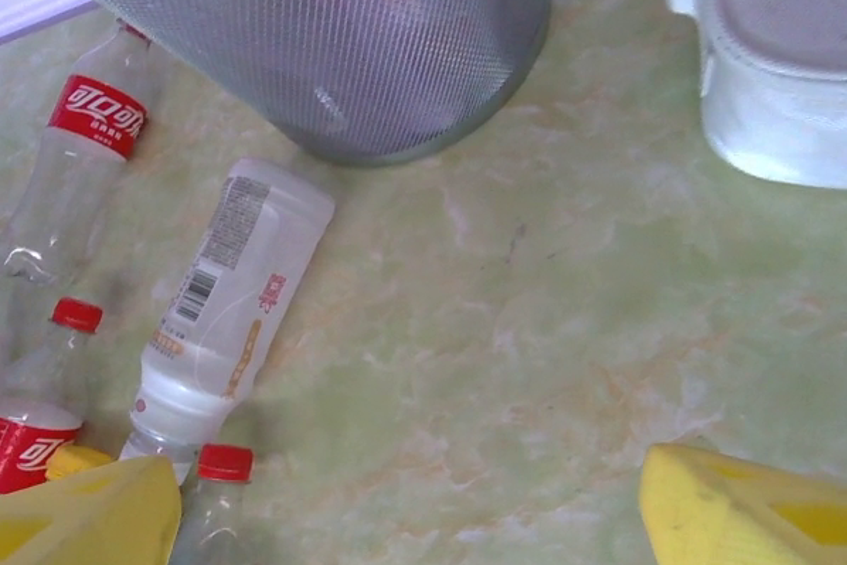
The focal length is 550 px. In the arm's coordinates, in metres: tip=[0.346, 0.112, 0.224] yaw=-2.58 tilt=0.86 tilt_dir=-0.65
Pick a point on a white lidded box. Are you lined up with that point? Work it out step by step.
White lidded box: at (778, 61)
Spot straight below the gripper: (571, 463)
Error right in the image ≈ 0.104 m
Error up in the image ≈ 0.135 m
Image right, in the arm's axes = (cos(yaw), sin(yaw)) = (cos(-2.58), sin(-2.58)) = (-0.846, -0.533)
Image up, in the arm's axes = (-sin(yaw), cos(yaw)) = (0.533, -0.846)
Move = error right × image right + error up × image up = 0.104 × (-0.846, -0.533) + 0.135 × (0.533, -0.846) = (-0.016, -0.170) m
New position = tip + move = (0.346, 0.112) + (-0.016, -0.170) = (0.330, -0.058) m
Distance to move = √((-0.016)² + (-0.170)²) = 0.171 m
Lined up (within 0.02 m)? 0.171 ≥ 0.02, so no
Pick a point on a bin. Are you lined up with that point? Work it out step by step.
Bin: at (366, 33)
Spot straight below the gripper: (571, 463)
Error right in the image ≈ -0.044 m
Error up in the image ≈ 0.173 m
Image right, in the arm's axes = (cos(yaw), sin(yaw)) = (cos(-2.58), sin(-2.58)) = (-0.846, -0.533)
Image up, in the arm's axes = (-sin(yaw), cos(yaw)) = (0.533, -0.846)
Move = error right × image right + error up × image up = -0.044 × (-0.846, -0.533) + 0.173 × (0.533, -0.846) = (0.129, -0.123) m
New position = tip + move = (0.346, 0.112) + (0.129, -0.123) = (0.475, -0.011) m
Distance to move = √(0.129² + (-0.123)²) = 0.178 m
Lined up (within 0.02 m)? 0.178 ≥ 0.02, so no
